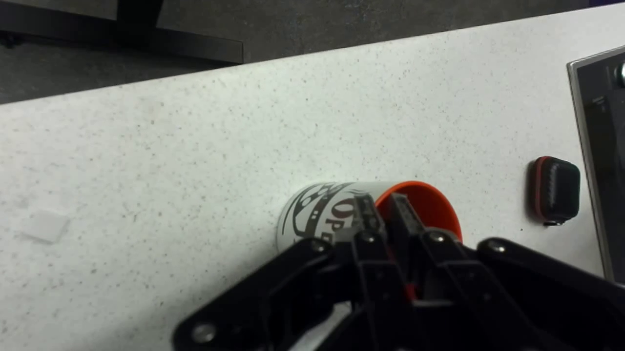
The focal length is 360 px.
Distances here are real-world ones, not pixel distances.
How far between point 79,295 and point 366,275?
17.8cm

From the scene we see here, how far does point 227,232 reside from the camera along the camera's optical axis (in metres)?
0.239

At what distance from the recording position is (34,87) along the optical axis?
912 mm

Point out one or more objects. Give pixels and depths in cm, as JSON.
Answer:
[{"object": "mug", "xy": [313, 217], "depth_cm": 21.9}]

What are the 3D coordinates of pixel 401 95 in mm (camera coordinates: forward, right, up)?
(327, 79, 74)

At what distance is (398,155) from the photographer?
12.75 inches

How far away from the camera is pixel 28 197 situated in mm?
187

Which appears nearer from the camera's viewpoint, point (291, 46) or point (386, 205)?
point (386, 205)

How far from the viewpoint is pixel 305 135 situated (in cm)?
27.2

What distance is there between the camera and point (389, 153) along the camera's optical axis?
1.044 ft

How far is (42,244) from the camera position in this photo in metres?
0.190

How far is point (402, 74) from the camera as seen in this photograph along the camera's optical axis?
12.93 inches

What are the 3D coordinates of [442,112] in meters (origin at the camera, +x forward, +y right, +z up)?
(0.356, 0.127, 0.063)

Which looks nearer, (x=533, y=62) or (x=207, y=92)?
(x=207, y=92)

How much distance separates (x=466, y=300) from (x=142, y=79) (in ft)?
3.683

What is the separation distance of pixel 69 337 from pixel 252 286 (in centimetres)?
15.9

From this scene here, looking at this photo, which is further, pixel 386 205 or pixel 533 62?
pixel 533 62

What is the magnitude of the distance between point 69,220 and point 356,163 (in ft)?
0.656
